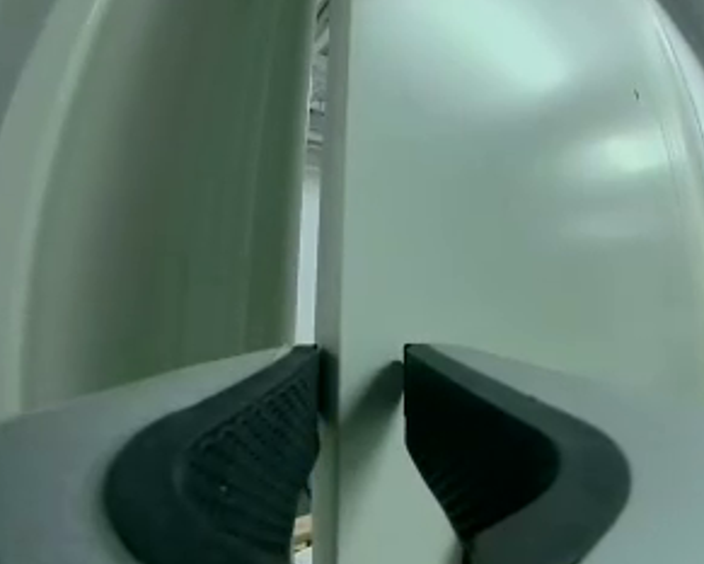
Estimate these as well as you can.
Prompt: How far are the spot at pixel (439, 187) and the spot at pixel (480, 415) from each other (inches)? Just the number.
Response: 3.3

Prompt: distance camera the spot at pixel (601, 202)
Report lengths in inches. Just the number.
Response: 8.0

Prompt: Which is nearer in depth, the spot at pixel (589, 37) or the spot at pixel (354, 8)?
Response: spot at pixel (354, 8)

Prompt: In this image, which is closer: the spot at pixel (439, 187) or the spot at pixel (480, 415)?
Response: spot at pixel (480, 415)

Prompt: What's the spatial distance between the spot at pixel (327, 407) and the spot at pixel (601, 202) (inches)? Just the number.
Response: 8.0

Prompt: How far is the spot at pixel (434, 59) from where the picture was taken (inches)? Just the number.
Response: 5.2

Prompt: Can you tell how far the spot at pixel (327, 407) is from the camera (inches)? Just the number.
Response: 4.7

